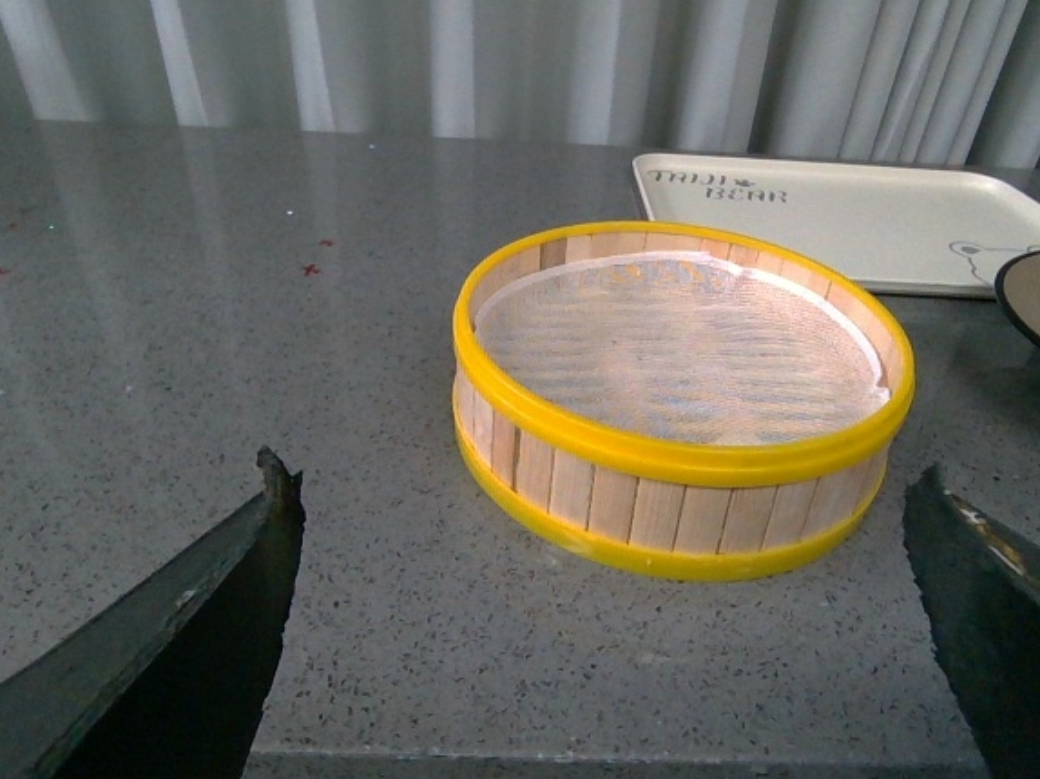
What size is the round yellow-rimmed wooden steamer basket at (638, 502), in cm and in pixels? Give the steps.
True size ~ 18.2 cm
Edge pixels: (457, 357), (889, 444)
Size in the image = sqrt((889 - 457)**2 + (444 - 357)**2) = 441 px
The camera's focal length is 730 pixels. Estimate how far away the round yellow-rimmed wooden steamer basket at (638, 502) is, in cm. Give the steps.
Distance from the camera = focal length * true size / size in the image = 730 * 18.2 / 441 = 30.1 cm
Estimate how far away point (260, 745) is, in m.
0.231
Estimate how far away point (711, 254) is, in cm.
44.1
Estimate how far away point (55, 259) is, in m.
0.512
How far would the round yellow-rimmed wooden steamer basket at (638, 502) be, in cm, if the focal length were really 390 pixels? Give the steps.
Distance from the camera = focal length * true size / size in the image = 390 * 18.2 / 441 = 16.1 cm
